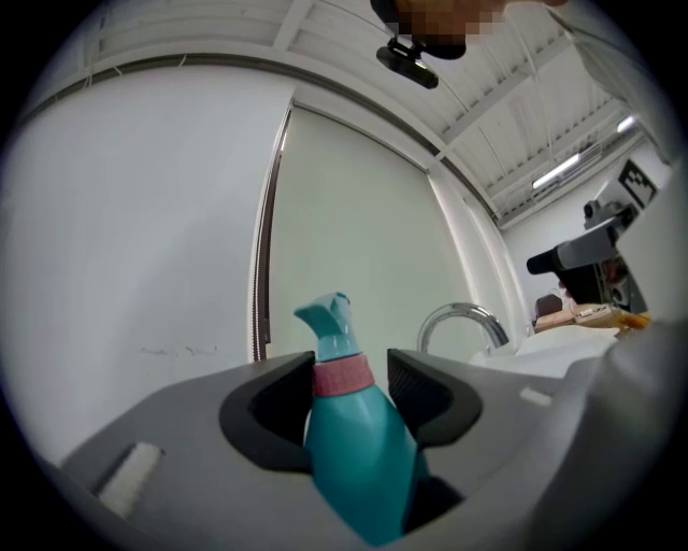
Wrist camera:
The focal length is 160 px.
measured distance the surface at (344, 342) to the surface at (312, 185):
615 mm
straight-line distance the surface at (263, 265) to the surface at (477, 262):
1475 mm
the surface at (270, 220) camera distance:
420 mm
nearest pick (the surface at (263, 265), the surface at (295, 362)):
The surface at (295, 362)
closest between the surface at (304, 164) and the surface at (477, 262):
The surface at (304, 164)
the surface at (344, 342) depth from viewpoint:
95 mm
